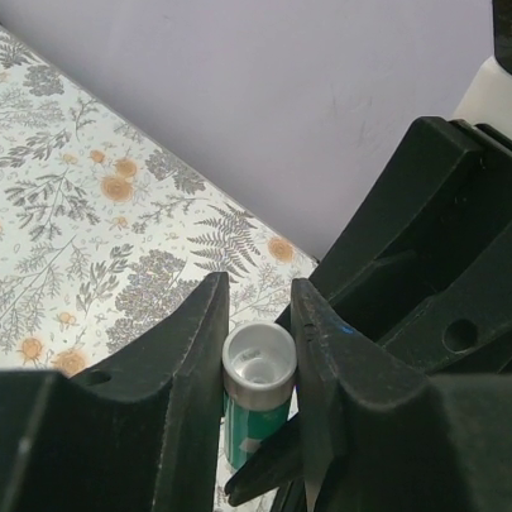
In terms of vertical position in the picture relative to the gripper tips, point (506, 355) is further down.
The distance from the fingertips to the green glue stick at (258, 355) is 2.9 centimetres.
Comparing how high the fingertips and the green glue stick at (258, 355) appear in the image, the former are higher.
